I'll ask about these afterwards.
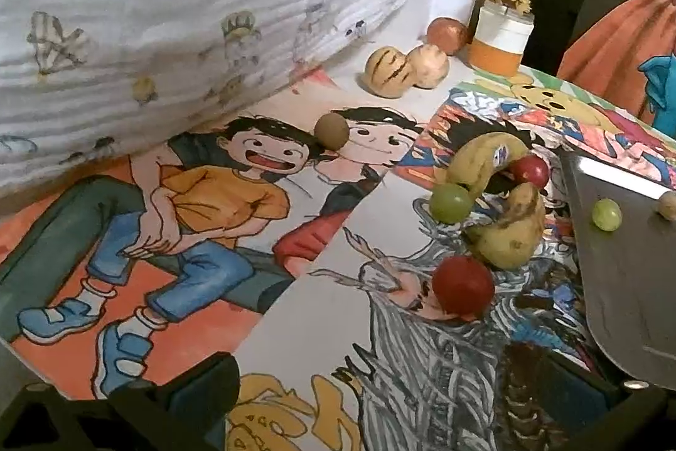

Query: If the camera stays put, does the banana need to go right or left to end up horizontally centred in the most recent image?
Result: Left.
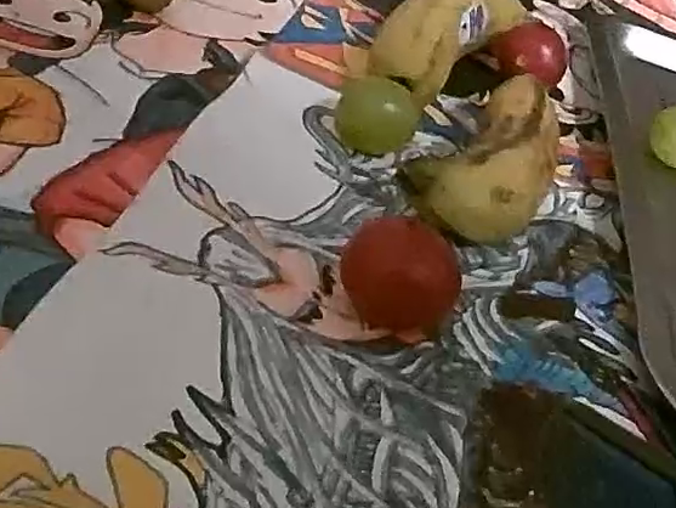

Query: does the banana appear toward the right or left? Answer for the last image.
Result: Right.
